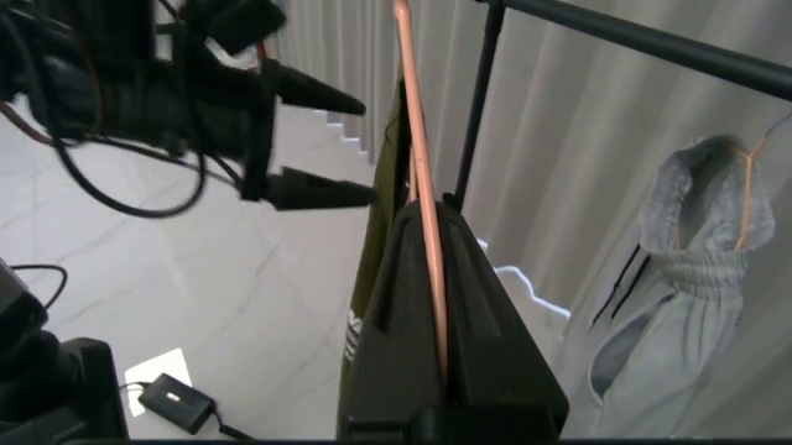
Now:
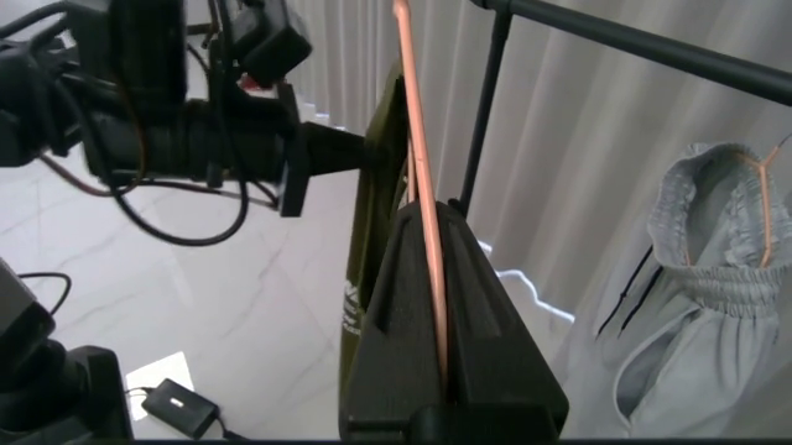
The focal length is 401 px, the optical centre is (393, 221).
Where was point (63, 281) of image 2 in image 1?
[59, 274]
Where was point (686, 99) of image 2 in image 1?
[681, 94]
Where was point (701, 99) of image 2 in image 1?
[696, 94]
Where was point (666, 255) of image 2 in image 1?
[653, 243]
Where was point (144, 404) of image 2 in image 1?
[140, 399]
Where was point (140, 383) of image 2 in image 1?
[137, 378]
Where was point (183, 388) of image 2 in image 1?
[180, 383]
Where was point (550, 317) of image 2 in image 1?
[546, 312]
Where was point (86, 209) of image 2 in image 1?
[83, 207]
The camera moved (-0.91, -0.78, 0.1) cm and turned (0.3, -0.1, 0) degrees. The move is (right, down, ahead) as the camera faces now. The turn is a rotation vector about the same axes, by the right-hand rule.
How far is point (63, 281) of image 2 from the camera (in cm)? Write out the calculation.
Same point in image 1: (59, 274)
Lens distortion: small
Without the rotation = (59, 274) rotated by (-0.3, 0.1, 0) degrees = (60, 276)
Shift in y = 276 - 281 = -5 px, too small to triangulate
Estimated depth ~ 150.9 cm
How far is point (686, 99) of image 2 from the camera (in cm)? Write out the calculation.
Same point in image 1: (681, 94)
Lens distortion: small
Without the rotation = (681, 94) rotated by (-0.3, 0.1, 0) degrees = (682, 96)
Shift in x = 682 - 686 = -4 px, too small to triangulate
Estimated depth ~ 94.6 cm
